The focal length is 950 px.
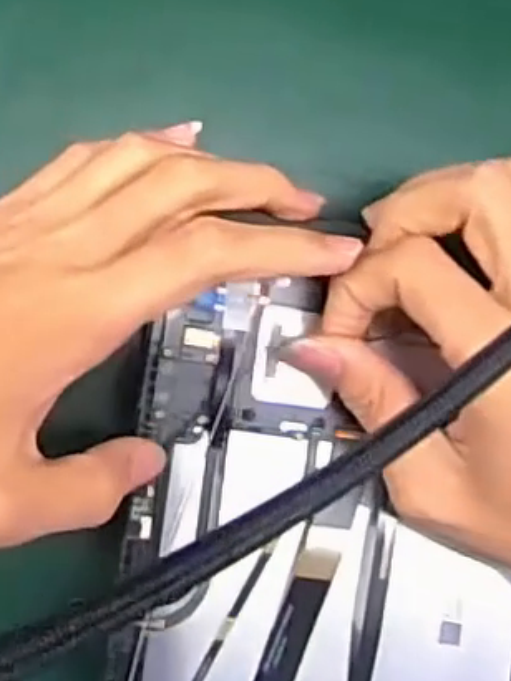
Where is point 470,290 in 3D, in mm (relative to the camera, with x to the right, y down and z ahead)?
(65, -15, 295)

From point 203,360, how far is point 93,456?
0.053 metres

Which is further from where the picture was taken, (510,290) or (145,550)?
(145,550)

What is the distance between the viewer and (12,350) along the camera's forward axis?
0.270 meters

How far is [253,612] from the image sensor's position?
0.333m

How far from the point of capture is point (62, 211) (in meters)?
0.304

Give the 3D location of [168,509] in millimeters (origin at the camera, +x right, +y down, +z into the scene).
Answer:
(-30, 58, 324)

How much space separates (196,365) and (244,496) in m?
0.049

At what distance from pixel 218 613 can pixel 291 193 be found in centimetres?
14.7

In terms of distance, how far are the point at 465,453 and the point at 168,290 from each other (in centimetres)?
10.8

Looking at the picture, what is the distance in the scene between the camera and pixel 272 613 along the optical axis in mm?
333

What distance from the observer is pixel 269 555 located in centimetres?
33.3

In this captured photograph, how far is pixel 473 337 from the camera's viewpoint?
286 mm

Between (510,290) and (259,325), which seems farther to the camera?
(259,325)

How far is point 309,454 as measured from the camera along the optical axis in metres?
0.334

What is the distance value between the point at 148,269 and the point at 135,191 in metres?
0.038

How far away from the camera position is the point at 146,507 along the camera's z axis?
0.322m

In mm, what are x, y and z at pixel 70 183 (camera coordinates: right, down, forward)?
(-62, -53, 313)

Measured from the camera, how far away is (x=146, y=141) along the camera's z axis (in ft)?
1.022

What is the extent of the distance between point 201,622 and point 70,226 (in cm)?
14.3
